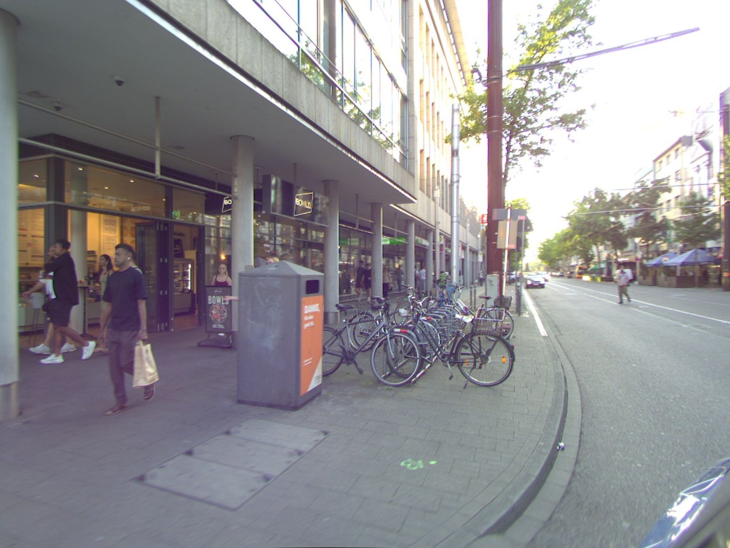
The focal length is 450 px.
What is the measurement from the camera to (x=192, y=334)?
9.75m

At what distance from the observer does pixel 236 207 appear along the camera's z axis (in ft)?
26.7

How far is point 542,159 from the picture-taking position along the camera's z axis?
65.8ft

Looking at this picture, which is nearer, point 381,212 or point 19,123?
point 19,123

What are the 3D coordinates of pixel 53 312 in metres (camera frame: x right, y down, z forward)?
(-4.90, 0.58, 6.78)

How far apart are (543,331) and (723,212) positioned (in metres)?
37.9

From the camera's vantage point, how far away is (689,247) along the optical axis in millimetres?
49108

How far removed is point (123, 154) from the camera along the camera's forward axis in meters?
9.29

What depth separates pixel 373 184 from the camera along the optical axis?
525 inches

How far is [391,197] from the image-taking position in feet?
52.1

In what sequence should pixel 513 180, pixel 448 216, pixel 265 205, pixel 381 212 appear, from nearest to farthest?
pixel 265 205 → pixel 513 180 → pixel 381 212 → pixel 448 216

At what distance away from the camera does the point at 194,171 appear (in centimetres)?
1110

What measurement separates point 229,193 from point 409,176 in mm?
8332

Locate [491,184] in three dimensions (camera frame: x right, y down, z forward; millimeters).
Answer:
(4092, -2794, 15066)

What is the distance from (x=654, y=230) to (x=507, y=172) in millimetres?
45409

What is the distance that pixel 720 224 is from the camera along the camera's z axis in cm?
3998

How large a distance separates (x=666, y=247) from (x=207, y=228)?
190 ft

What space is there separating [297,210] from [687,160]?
62067mm

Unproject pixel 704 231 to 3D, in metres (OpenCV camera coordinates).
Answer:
(28.35, -3.42, 40.32)

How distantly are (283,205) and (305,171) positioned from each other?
2500mm

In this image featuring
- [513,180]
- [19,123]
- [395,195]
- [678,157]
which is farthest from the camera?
[678,157]

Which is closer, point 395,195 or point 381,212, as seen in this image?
point 395,195
